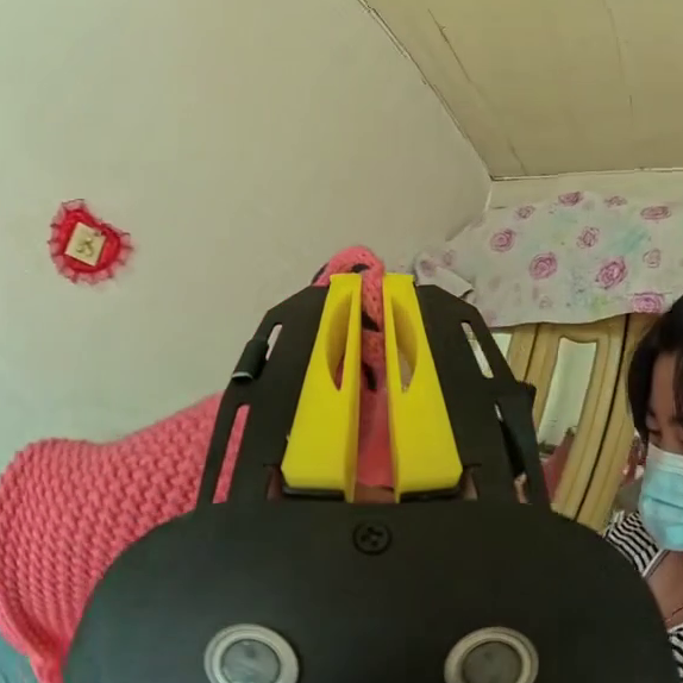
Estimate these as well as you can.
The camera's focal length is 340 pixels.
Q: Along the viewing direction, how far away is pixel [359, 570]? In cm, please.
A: About 5.0cm
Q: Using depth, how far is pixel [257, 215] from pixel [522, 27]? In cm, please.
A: About 190.1cm
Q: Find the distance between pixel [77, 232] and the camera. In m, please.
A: About 0.883m
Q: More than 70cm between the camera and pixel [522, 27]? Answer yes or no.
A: Yes
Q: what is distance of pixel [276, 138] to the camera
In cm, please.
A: About 126.0cm
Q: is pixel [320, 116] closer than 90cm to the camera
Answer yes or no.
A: No
